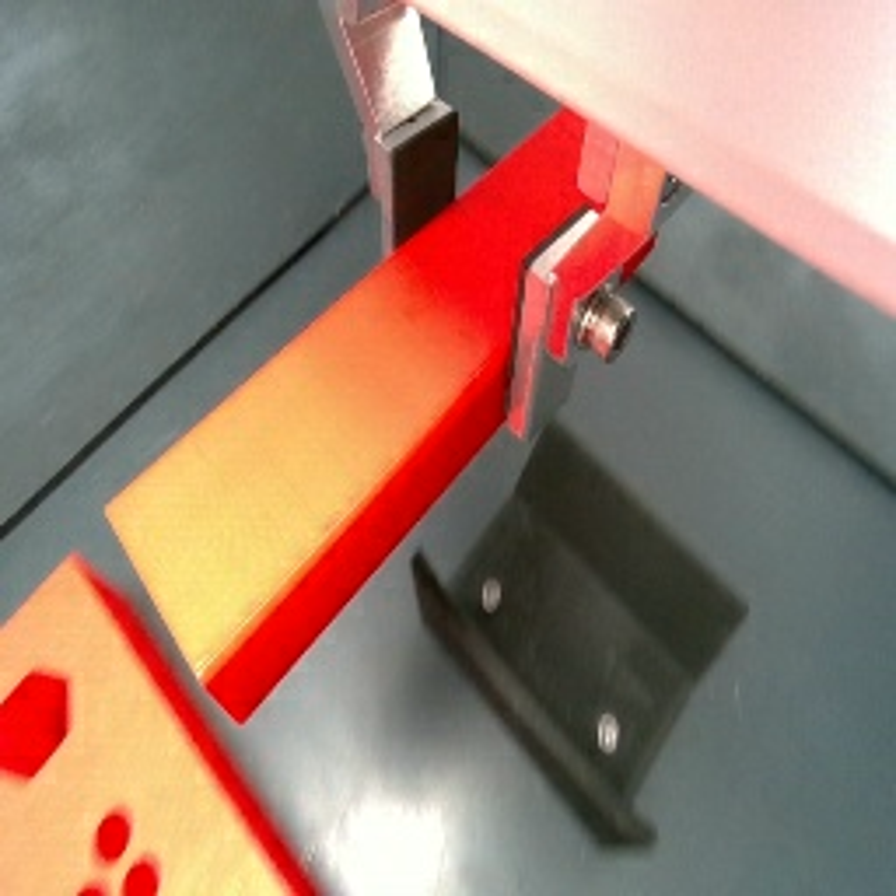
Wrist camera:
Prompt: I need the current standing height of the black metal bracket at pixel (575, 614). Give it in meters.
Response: About 0.065 m.

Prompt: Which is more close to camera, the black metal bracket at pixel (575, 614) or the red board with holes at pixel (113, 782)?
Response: The red board with holes.

